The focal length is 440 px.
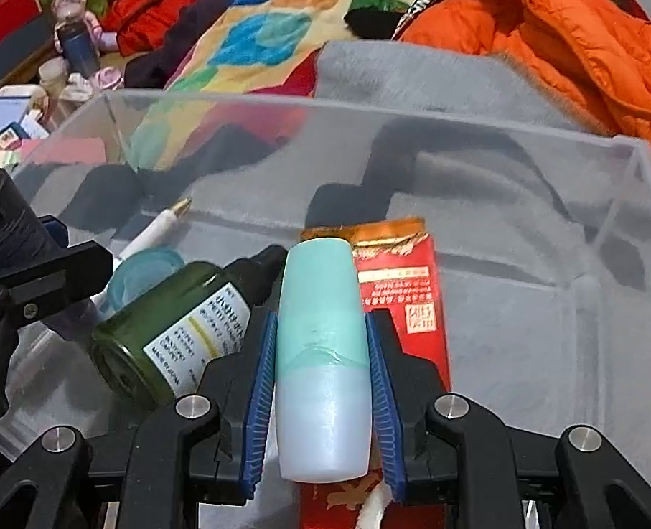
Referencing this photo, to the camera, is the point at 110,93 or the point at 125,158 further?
the point at 125,158

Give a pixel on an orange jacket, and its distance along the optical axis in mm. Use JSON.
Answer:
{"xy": [611, 39], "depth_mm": 303}

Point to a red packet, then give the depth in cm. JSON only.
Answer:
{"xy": [399, 290], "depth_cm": 16.3}

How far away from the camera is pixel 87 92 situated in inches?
33.66

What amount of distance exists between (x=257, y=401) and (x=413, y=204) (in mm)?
124

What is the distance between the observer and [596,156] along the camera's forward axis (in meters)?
0.140

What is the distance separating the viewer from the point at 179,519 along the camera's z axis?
53 millimetres

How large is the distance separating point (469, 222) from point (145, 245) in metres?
0.156

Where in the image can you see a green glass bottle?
(174,333)

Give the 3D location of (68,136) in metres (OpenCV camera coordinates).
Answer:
(-0.126, -0.060, 0.184)

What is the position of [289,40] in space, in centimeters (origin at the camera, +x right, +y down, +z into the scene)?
(-4.9, -30.6, 55.2)

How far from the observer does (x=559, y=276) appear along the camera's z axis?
7.23 inches

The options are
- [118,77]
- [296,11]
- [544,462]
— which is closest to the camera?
[544,462]

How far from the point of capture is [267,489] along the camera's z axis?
5.71 inches

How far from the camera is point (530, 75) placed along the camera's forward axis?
0.334 meters

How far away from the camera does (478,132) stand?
5.93 inches

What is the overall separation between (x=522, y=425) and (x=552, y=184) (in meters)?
0.094

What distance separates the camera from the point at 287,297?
0.124m

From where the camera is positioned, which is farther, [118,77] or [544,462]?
[118,77]

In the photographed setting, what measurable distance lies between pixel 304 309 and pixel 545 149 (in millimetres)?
106

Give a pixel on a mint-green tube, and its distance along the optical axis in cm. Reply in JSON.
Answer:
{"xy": [321, 354], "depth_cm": 10.6}
